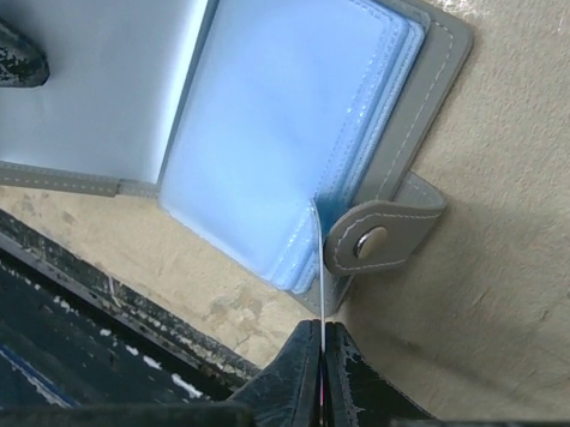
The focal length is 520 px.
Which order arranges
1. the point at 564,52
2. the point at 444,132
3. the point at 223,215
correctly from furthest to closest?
the point at 223,215 → the point at 444,132 → the point at 564,52

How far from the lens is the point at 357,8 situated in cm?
14.0

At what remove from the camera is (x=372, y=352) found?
6.82 inches

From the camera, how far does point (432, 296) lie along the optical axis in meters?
0.155

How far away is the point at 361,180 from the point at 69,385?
230 millimetres

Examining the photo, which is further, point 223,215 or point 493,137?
point 223,215

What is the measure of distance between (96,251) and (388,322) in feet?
0.510

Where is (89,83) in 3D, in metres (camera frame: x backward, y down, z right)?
(-0.170, -0.040, -0.060)

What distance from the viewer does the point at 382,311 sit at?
0.167 meters

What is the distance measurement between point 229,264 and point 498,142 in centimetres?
11.3

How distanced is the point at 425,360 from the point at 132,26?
137 mm

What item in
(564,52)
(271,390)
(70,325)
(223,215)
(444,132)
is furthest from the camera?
(70,325)

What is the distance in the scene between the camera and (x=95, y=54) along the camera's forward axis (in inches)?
6.49

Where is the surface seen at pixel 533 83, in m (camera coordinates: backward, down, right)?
(-0.127, -0.033, 0.062)

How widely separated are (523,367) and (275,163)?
0.315 feet

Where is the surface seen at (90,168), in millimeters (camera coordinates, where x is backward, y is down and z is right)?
(-187, -15, -66)

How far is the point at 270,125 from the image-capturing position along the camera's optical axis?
6.40 inches

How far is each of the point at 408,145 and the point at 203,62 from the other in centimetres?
7.1

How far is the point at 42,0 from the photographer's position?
5.95 inches

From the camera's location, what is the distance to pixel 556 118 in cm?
12.5

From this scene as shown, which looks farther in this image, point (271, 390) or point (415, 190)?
point (415, 190)

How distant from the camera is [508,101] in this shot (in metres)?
0.131

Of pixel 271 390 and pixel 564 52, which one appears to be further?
pixel 564 52
